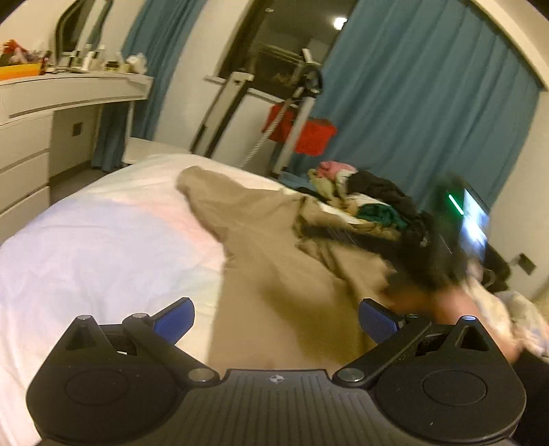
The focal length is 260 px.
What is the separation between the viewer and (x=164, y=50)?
4.131ft

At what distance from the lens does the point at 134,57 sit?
111.9cm

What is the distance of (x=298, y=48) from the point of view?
4.636 feet

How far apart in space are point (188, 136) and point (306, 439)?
6.188ft

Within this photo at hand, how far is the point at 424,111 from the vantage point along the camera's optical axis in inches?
52.91

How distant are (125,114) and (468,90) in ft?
7.848

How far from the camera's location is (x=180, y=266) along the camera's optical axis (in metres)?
0.309

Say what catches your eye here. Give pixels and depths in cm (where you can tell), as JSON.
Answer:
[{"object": "small round emblem", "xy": [275, 379], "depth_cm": 5.8}, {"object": "dresser", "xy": [69, 93]}]

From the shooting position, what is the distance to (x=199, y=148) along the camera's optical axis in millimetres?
1275

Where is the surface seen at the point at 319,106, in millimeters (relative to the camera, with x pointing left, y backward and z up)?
(-265, -1422, 835)

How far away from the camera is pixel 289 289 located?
359 mm

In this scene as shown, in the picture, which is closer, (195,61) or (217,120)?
(217,120)

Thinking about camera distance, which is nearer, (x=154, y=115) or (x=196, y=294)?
(x=196, y=294)

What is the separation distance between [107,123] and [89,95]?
0.673 m

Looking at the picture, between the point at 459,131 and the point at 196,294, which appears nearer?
the point at 196,294

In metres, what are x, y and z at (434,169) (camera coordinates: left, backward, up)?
(-1.115, -1.522, 0.504)

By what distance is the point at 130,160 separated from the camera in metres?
1.011

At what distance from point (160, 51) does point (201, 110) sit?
563 millimetres
